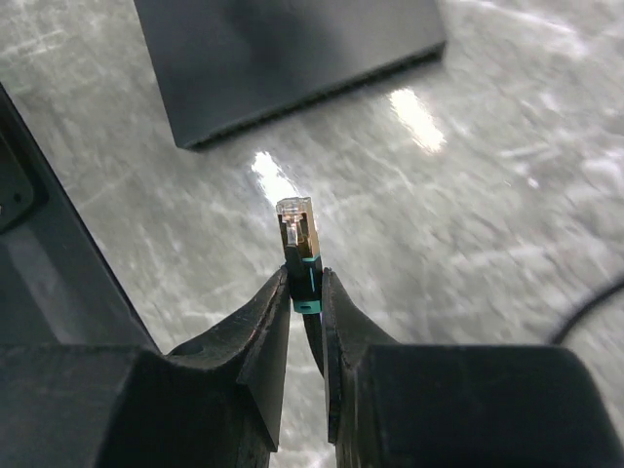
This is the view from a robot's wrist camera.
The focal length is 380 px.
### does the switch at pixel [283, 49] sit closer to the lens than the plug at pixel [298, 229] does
nope

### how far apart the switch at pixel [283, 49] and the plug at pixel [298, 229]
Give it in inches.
4.7

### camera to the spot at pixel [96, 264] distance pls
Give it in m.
0.270

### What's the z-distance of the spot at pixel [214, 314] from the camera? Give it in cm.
25.2

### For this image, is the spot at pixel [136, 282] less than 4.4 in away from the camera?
nope

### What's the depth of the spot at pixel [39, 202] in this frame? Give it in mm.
272

